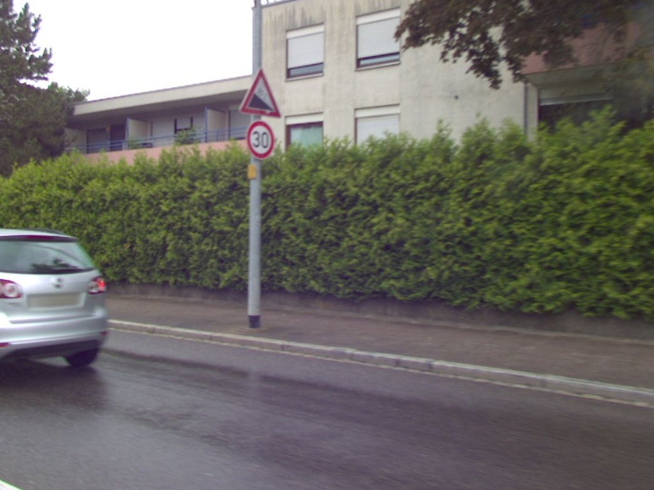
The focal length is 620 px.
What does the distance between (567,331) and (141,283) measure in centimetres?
598

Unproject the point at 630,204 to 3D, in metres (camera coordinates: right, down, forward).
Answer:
(3.79, -0.51, 8.55)

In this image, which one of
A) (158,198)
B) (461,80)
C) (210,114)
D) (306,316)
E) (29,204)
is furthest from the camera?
(210,114)

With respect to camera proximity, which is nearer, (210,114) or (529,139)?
(529,139)

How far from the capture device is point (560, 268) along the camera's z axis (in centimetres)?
905

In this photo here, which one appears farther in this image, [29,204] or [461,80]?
[461,80]

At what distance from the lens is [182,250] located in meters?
12.7

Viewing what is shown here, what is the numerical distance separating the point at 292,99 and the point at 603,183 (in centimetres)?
1293

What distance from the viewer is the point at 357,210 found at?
34.5 feet

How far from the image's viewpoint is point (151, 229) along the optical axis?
13.1m

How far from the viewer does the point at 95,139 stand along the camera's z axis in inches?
1223

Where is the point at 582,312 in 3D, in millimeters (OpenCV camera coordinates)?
(3408, 881, 9121)

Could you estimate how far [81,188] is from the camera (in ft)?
48.4

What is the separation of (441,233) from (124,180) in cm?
747

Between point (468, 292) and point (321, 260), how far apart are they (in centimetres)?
245

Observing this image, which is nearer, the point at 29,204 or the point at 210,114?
the point at 29,204

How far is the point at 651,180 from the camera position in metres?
8.29

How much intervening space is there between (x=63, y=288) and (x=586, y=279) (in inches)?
269

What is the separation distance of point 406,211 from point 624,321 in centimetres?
323

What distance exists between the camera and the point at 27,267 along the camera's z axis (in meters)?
5.34

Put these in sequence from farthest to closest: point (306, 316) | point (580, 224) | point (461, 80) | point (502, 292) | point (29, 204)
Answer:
point (461, 80) → point (29, 204) → point (306, 316) → point (502, 292) → point (580, 224)

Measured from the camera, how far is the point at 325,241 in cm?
1091

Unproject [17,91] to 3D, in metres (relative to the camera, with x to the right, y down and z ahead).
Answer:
(-14.30, -6.88, 26.98)
